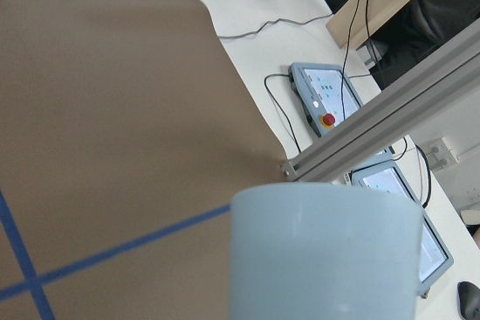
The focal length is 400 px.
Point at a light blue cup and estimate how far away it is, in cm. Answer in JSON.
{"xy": [325, 254], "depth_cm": 10.2}
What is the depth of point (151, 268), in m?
0.441
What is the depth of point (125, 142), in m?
0.494
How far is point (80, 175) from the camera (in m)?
0.440
